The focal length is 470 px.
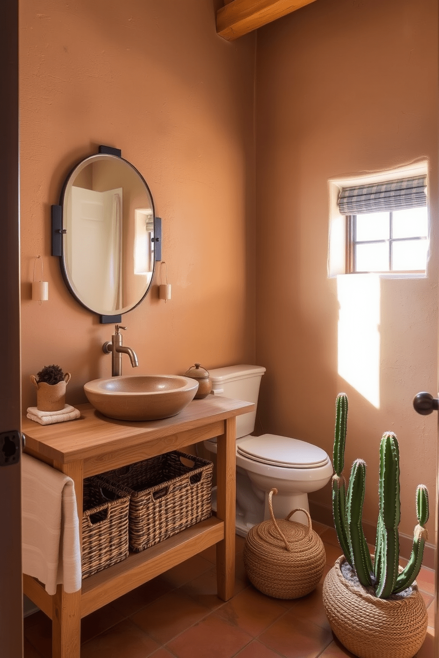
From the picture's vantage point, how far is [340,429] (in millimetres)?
1847

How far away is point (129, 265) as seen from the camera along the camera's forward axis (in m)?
2.18

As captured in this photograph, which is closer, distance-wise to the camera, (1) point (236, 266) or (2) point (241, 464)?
(2) point (241, 464)

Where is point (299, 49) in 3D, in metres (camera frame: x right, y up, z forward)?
(0.45, 1.59, 2.64)

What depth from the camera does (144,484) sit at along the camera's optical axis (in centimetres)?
216

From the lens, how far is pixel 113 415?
169 centimetres

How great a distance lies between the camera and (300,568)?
194cm

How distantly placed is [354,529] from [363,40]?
2.30m

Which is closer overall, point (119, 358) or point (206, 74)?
point (119, 358)

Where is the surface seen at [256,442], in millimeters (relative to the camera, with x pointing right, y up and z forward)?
(194, -598, 2445)

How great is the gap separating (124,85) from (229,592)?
7.53 ft

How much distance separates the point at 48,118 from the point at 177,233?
0.81m

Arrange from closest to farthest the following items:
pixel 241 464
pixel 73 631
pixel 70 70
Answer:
pixel 73 631 < pixel 70 70 < pixel 241 464

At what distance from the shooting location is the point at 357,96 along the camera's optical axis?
240cm

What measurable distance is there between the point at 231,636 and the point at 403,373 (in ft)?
4.52

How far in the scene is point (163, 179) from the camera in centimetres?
233

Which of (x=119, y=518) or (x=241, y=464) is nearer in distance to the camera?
(x=119, y=518)

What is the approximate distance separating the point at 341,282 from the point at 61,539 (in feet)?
5.98

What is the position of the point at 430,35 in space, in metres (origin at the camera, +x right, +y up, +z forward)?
(0.97, 1.35, 2.14)

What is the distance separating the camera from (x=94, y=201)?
2.03 meters

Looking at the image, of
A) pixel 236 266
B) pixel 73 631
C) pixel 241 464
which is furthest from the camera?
pixel 236 266

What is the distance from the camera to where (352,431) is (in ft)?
8.23

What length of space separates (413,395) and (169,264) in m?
1.37
